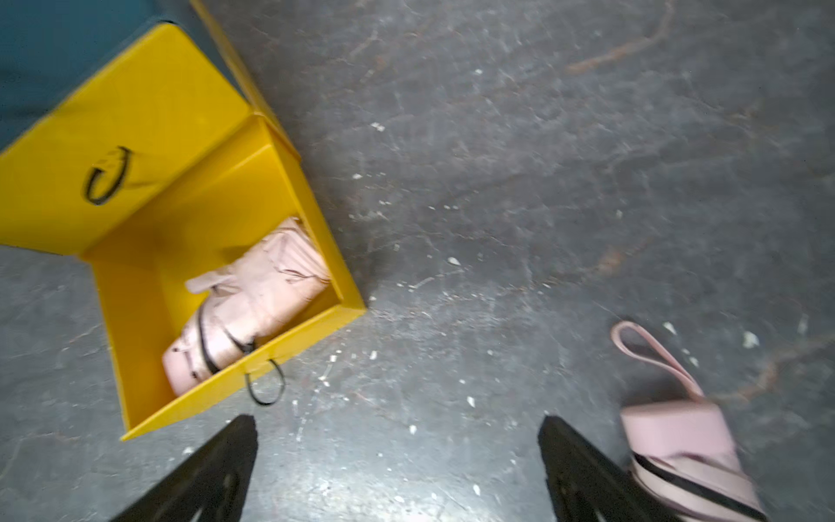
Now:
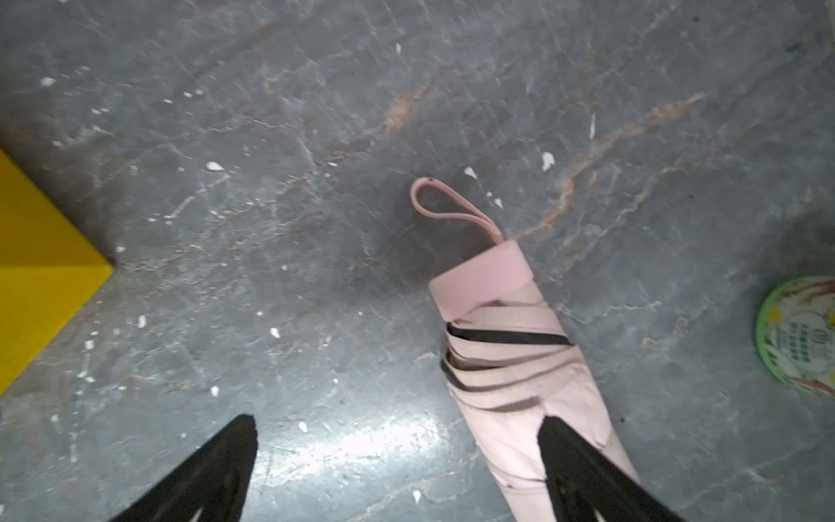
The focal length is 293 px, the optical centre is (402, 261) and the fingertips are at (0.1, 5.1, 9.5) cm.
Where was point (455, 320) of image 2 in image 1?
[652, 457]
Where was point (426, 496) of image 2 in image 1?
out of view
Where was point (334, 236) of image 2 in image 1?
[536, 342]
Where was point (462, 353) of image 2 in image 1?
[654, 489]
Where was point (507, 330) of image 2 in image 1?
[709, 488]
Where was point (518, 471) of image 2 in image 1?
out of view
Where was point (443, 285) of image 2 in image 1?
[645, 423]
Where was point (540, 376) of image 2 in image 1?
out of view
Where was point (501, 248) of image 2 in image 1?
[706, 410]
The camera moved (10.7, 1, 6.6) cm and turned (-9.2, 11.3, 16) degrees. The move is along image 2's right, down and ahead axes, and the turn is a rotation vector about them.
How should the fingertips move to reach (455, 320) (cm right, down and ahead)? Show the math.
Same point in image 1: (652, 457)
Lens distortion: small
With the camera's turn undone = (652, 457) rotated by (9.2, -11.3, -16) degrees = (582, 322)
Parallax in x = 582 - 455 = 127 px
Pixels from centre = 582 - 402 = 180 px
Depth = (focal length * move right - pixels from centre * move ahead) / parallax = (293 * 10.7 - 180 * 6.6) / 127 = (3135.1 - 1188) / 127 = 1947.1 / 127 = 15.3 cm
Right of the camera ≈ 2.8 cm
Down from the camera ≈ 2.9 cm
Offset = (right, down, depth) - fingertips = (2.8, 2.9, 15.3) - (0.1, 5.1, 9.5) = (2.7, -2.2, 5.8) cm
Is that point where the fingertips would close? no
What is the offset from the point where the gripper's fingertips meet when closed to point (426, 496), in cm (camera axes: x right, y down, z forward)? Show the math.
Same point in image 1: out of view, so can't triangulate
Estimated depth ≈ 17.8 cm
Right of the camera ≈ 1.5 cm
Down from the camera ≈ 13.3 cm
Offset = (right, down, depth) - fingertips = (1.5, 13.3, 17.8) - (0.1, 5.1, 9.5) = (1.4, 8.2, 8.3) cm
Is that point where the fingertips would close? no
